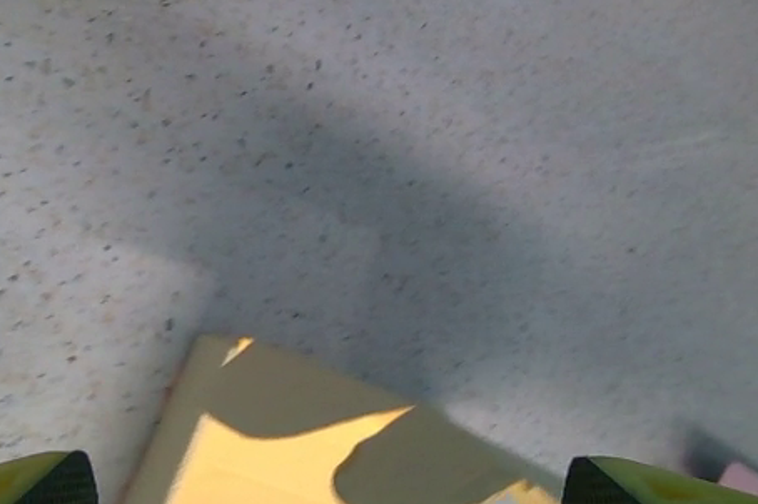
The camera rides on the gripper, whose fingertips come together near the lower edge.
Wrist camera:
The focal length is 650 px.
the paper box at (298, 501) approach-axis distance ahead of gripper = 153 millimetres
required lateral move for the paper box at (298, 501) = left
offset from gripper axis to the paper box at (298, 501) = left 14 millimetres / down 174 millimetres
